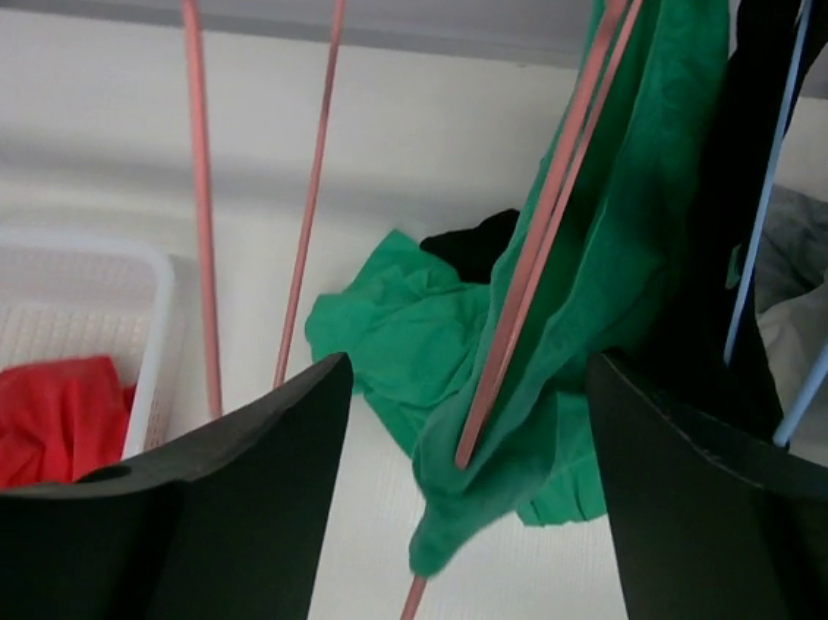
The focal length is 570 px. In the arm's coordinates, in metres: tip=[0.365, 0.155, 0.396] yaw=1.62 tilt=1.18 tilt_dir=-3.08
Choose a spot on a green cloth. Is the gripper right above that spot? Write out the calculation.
Green cloth: pixel (415, 330)
Going straight down, the gripper lands at: (480, 444)
Error right in the picture ~ -0.054 m
Error up in the picture ~ 0.091 m
Picture right, in the arm's axes = (cos(yaw), sin(yaw)) = (cos(1.62), sin(1.62)) = (-0.049, 0.999)
Picture up, in the arm's axes = (-sin(yaw), cos(yaw)) = (-0.999, -0.049)
Move = error right * picture right + error up * picture up = -0.054 * (-0.049, 0.999) + 0.091 * (-0.999, -0.049) = (-0.088, -0.058) m
New position = tip + move = (0.365, 0.155) + (-0.088, -0.058) = (0.277, 0.097) m
Distance to move = sqrt((-0.088)**2 + (-0.058)**2) = 0.105 m
Lined up (within 0.02 m)? 0.105 >= 0.02, so no
